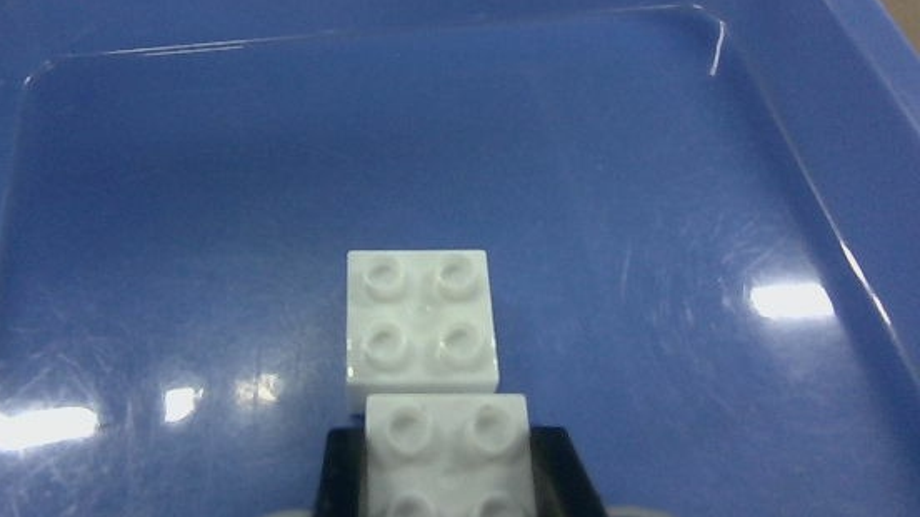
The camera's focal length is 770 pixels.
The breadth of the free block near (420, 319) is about 3.1 cm.
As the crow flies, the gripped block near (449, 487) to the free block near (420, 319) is 3.7 cm.
